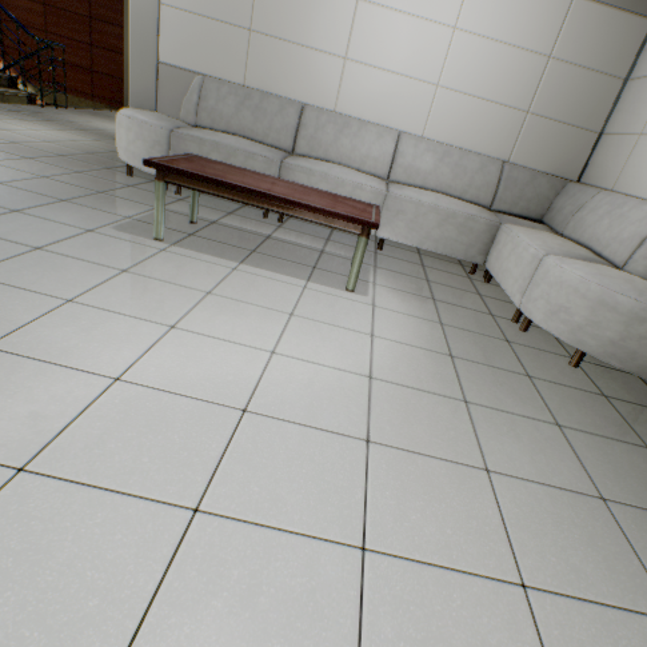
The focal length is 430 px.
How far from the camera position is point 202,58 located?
4.85 metres

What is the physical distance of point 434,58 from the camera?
4565 mm

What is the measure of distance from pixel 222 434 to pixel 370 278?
233cm

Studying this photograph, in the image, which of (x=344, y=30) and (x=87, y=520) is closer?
(x=87, y=520)

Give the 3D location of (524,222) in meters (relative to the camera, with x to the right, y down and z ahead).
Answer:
(2.11, -1.04, 4.45)

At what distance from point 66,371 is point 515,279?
3.17 meters

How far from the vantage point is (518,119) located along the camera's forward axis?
466cm

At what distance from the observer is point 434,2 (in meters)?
4.39

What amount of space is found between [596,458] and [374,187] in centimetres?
318

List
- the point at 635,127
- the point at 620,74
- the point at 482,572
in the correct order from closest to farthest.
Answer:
the point at 482,572, the point at 635,127, the point at 620,74

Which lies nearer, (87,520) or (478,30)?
(87,520)

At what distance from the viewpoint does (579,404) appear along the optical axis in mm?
2352

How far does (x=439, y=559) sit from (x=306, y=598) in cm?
44

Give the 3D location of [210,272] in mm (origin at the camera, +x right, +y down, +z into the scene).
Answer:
(-734, -317, 2881)

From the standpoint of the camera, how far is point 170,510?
3.92 ft

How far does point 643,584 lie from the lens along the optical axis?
1280 mm

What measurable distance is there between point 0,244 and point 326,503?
2.40 meters

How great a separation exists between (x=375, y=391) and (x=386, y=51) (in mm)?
4052

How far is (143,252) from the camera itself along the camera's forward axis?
2.93 metres

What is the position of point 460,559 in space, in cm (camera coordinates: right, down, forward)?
(42, 73, 123)

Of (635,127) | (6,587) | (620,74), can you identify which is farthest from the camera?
(620,74)

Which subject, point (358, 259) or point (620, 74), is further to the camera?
point (620, 74)

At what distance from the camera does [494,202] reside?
475 centimetres
